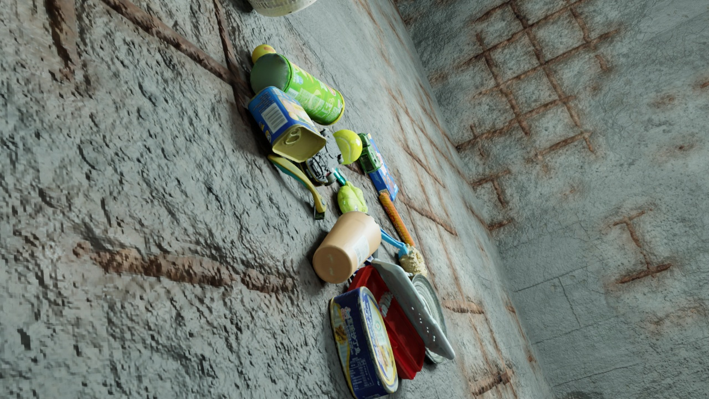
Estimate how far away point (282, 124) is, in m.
0.71
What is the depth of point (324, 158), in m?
0.83
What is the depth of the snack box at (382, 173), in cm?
117.5
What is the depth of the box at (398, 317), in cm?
79.2
